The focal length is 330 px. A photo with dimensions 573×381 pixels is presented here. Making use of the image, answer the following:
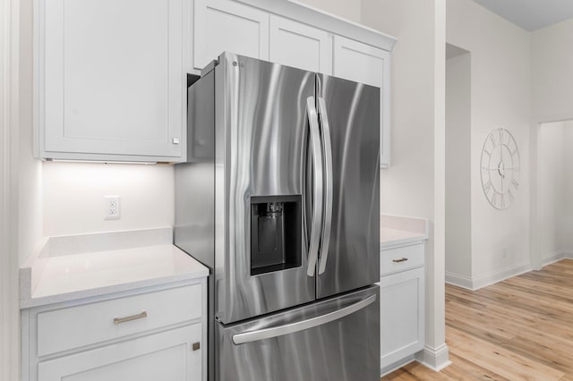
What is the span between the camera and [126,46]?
1.45 meters

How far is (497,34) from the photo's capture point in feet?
13.2

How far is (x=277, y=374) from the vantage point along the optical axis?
4.50 ft

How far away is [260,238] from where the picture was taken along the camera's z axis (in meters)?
1.47

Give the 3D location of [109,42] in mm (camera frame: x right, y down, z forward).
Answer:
(-765, -641, 1416)

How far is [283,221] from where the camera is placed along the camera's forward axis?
1.53m

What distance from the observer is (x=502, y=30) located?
4.09 m

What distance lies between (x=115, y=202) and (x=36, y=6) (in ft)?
3.02

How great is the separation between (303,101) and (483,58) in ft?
11.3

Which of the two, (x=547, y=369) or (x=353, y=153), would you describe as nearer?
(x=353, y=153)

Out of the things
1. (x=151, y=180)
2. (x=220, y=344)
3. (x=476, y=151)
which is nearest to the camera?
(x=220, y=344)

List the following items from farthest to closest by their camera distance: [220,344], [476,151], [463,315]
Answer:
1. [476,151]
2. [463,315]
3. [220,344]

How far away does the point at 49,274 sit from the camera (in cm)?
131

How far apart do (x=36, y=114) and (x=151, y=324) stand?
3.05ft

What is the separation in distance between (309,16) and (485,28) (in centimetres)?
301

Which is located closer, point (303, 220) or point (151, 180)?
point (303, 220)

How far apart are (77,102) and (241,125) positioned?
70cm

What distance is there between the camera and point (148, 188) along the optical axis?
1.85 m

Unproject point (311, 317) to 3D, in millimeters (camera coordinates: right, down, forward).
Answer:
(112, 575, 1485)

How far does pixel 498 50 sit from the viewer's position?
13.2 ft

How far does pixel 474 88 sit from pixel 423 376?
3109 mm

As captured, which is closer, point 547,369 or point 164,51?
point 164,51

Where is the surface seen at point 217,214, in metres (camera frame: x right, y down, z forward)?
(-0.28, 0.10, 1.32)
